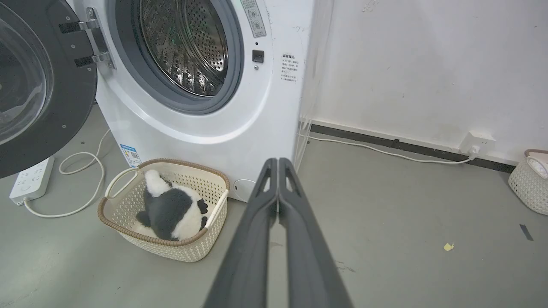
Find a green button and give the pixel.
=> I can't see the green button here.
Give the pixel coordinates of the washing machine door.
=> (x=39, y=86)
